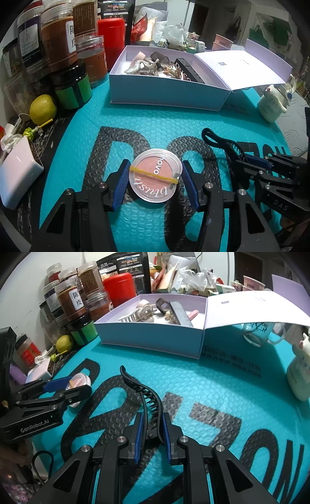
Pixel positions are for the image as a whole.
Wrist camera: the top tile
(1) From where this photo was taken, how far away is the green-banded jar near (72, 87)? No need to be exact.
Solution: 6 inches
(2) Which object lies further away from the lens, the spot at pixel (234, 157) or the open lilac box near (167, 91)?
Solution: the open lilac box near (167, 91)
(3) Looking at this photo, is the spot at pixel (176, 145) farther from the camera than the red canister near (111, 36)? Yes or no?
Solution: no
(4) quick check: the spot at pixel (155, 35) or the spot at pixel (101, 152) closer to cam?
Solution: the spot at pixel (101, 152)
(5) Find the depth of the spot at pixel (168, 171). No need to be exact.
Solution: 4 inches
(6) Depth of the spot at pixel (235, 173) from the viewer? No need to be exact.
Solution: 5 inches
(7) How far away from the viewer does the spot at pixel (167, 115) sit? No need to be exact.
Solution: 8 inches
